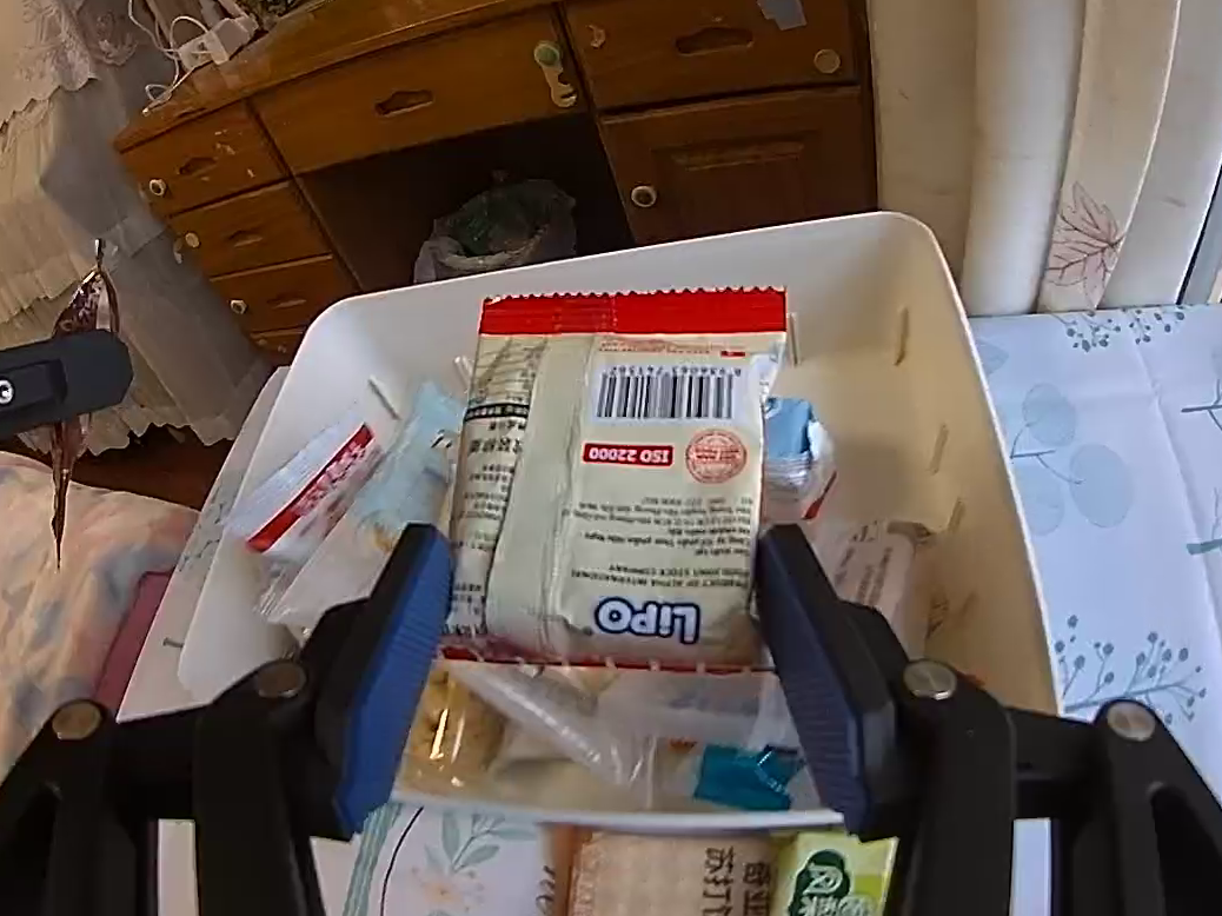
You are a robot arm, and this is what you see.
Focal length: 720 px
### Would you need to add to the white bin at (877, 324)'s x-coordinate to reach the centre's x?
no

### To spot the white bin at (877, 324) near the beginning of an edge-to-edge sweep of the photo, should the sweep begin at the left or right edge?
right

